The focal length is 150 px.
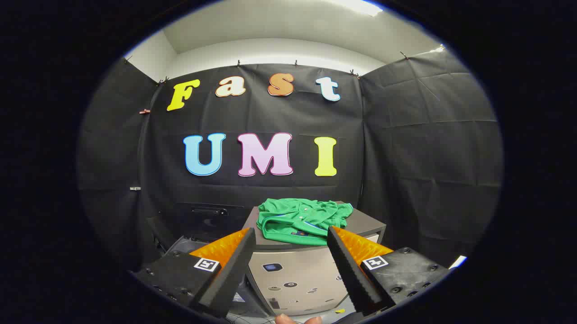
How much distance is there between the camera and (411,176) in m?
0.68

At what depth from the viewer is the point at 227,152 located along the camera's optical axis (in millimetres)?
926

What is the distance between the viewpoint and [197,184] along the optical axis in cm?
87.6

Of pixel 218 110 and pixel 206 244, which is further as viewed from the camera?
pixel 218 110

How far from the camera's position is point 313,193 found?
3.374 ft

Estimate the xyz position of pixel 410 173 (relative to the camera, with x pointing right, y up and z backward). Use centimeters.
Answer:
(72.7, -3.7, -69.4)

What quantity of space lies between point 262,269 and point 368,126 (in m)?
1.21

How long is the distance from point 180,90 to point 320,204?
4.730ft

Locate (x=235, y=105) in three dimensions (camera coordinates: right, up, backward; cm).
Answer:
(-41.4, 52.6, -92.4)

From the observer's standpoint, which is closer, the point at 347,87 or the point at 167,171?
the point at 167,171

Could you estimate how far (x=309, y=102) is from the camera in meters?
1.01

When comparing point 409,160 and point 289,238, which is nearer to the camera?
point 289,238

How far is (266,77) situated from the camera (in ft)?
3.10

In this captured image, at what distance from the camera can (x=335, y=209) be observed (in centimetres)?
45.2

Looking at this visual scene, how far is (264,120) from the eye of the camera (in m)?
0.97

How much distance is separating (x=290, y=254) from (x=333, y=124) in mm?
1005

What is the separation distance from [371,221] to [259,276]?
416mm
